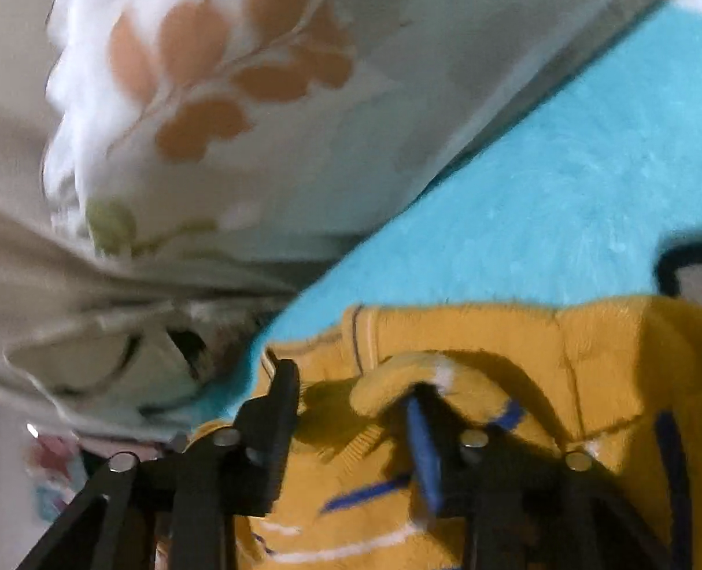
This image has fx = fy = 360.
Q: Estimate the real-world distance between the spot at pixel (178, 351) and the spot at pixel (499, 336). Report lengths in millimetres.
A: roughly 329 mm
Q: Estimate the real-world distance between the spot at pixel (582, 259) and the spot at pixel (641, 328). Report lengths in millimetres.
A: roughly 33 mm
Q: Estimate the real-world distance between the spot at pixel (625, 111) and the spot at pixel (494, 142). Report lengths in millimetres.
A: roughly 61 mm
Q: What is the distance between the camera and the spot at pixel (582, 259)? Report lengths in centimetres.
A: I'd say 9.7 cm.
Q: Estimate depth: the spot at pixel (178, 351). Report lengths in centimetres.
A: Its depth is about 33.8 cm.
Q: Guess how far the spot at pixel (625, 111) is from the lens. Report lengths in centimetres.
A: Approximately 8.1 cm.
